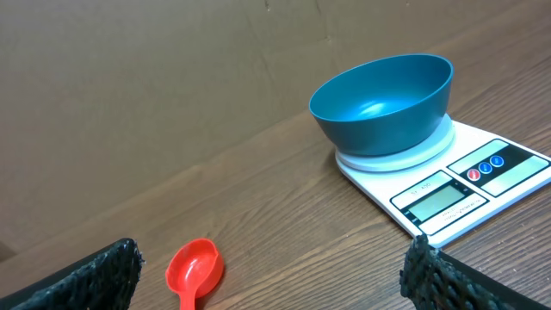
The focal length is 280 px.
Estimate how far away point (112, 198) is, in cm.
60.4
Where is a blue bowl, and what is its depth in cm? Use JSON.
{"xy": [380, 106], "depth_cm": 40.6}
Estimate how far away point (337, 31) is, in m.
0.590
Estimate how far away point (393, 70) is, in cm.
38.8
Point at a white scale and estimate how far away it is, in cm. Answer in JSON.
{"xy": [442, 184], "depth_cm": 28.0}
